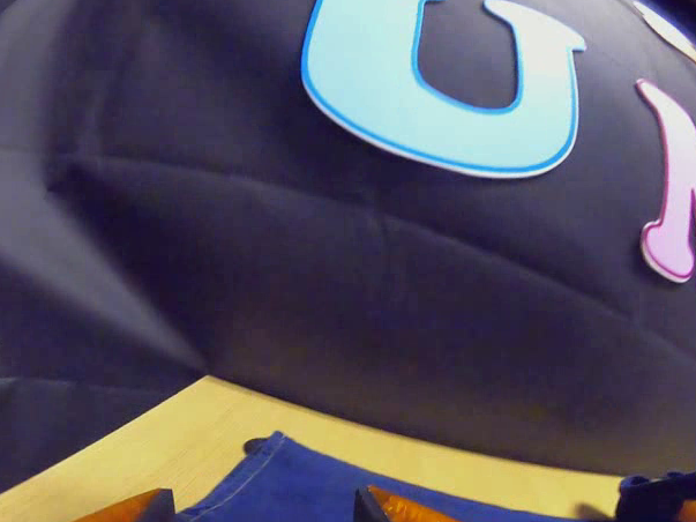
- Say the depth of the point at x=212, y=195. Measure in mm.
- 367 mm
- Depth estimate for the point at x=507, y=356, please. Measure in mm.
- 375 mm
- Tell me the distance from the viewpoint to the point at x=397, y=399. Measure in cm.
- 41.9 cm
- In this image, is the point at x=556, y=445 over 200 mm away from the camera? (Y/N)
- Y
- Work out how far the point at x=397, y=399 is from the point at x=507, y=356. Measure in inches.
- 5.7 in
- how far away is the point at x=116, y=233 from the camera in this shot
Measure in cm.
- 38.1 cm
